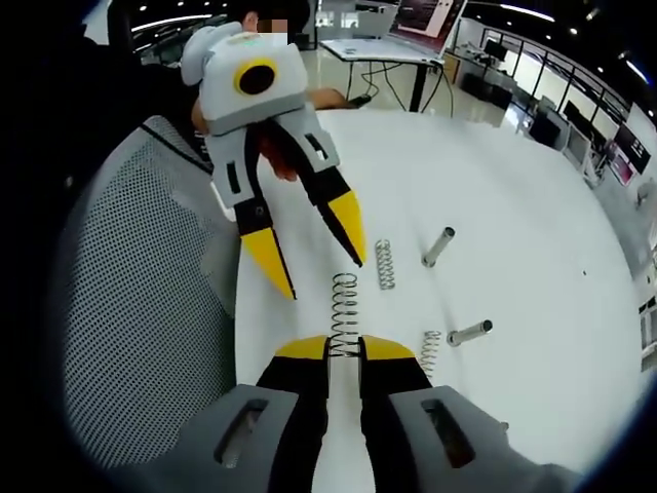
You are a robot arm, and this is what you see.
**Which sits in front relative to the camera, the white counter at (x=513, y=185) or the pinched spring at (x=346, y=302)?**
The pinched spring

**Which sits in front relative to the camera, the spot at (x=336, y=191) or the spot at (x=293, y=211)?**
The spot at (x=336, y=191)

**Which sits in front relative to the camera, the spot at (x=161, y=292) or the spot at (x=274, y=305)?**
The spot at (x=161, y=292)

